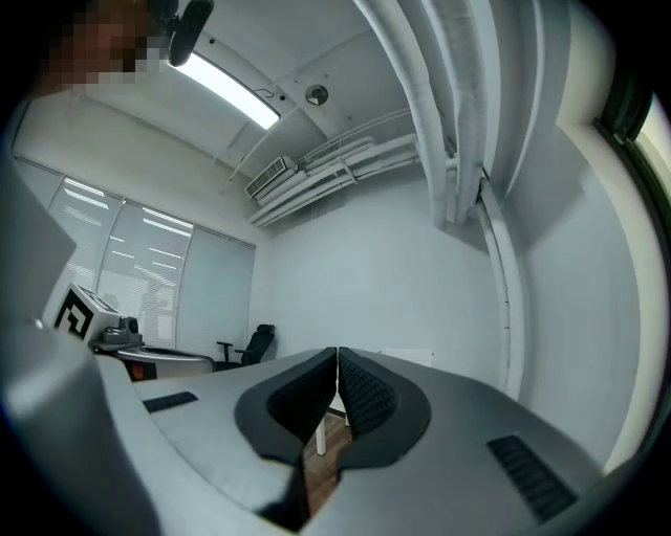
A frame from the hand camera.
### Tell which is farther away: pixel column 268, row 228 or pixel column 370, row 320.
pixel column 268, row 228

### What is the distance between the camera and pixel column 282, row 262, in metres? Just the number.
2.5

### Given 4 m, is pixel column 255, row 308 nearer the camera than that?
Yes.

